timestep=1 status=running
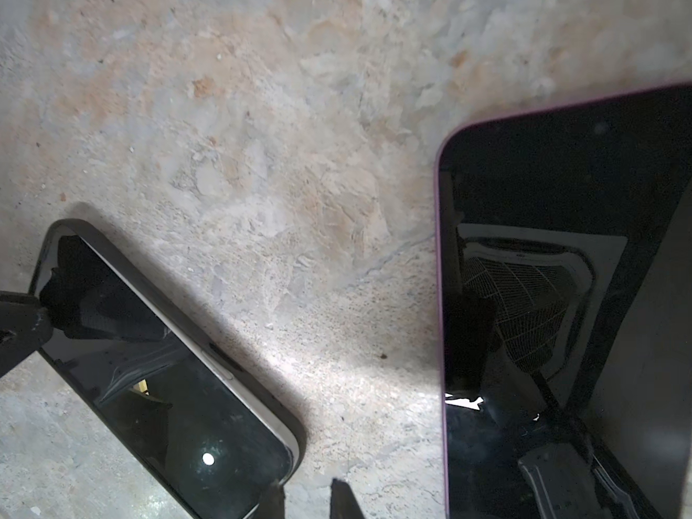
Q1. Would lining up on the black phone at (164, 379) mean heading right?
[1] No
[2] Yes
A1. 1

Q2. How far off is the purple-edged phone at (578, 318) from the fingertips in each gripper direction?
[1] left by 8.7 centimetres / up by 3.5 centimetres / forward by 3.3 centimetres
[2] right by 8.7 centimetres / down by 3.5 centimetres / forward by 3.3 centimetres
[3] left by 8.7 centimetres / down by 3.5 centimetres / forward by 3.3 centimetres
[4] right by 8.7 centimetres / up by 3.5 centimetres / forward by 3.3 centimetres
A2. 4

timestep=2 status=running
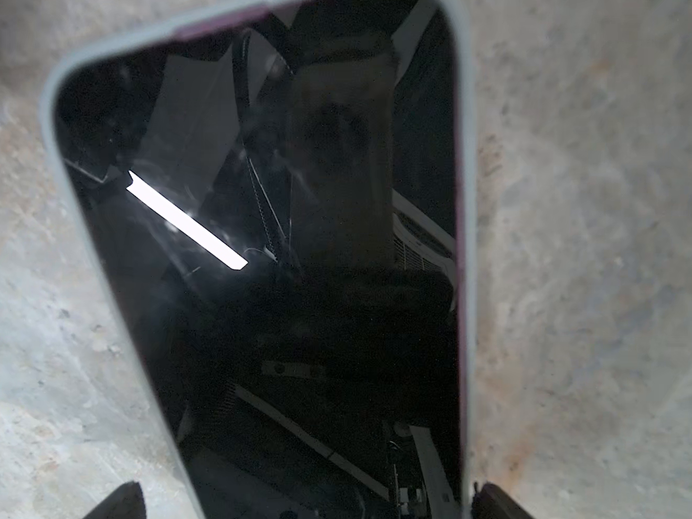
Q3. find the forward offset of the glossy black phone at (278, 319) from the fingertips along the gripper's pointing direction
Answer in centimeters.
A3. 1.3 centimetres.

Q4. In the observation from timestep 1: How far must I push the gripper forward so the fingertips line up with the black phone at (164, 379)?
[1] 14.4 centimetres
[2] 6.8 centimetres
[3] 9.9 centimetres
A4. 2

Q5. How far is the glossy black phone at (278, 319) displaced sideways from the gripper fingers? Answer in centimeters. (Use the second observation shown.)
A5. Left by 0.4 centimetres.

